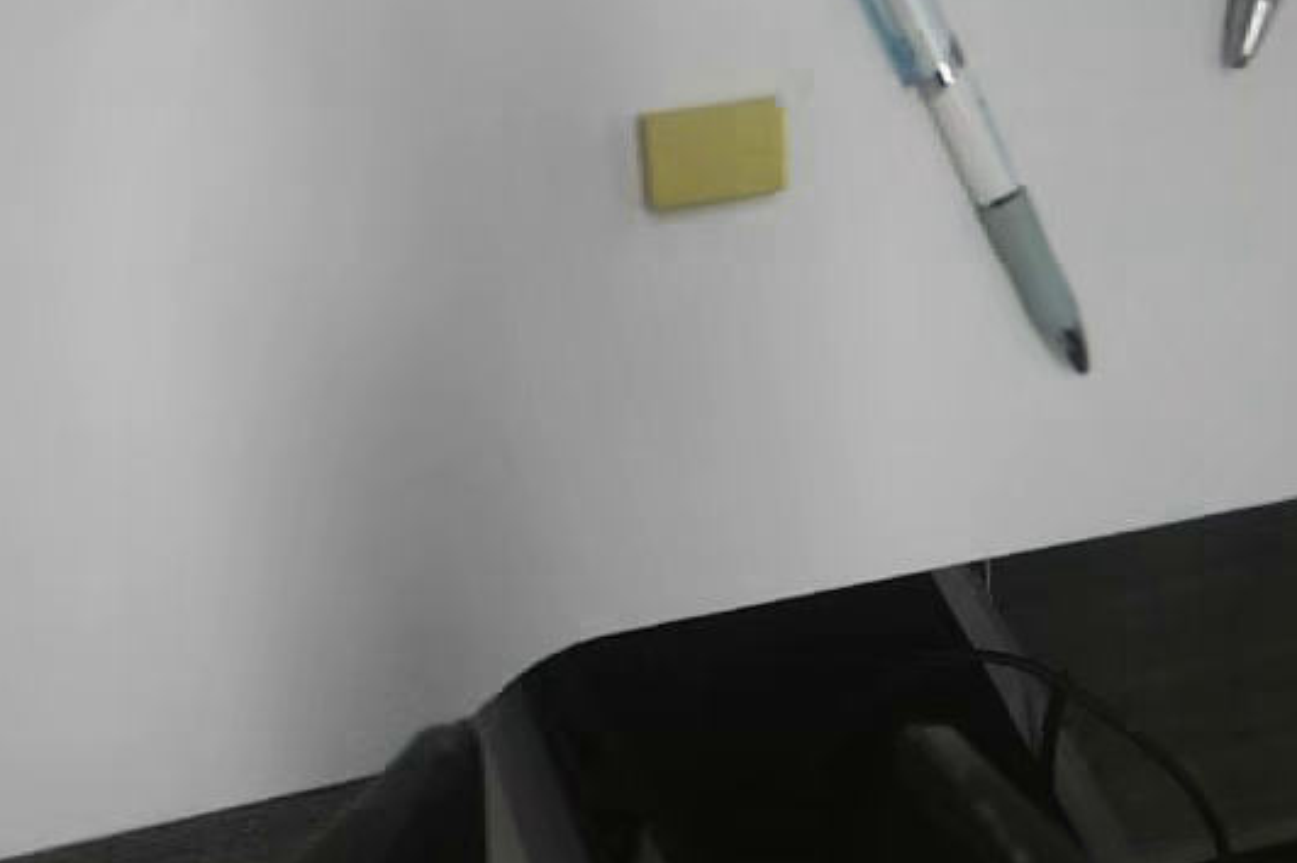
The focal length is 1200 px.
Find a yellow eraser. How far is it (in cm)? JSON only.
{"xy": [710, 152], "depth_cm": 26.6}
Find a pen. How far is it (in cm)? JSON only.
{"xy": [920, 49], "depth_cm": 27.4}
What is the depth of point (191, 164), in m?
0.251
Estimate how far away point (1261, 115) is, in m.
0.308
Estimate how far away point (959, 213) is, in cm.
29.6
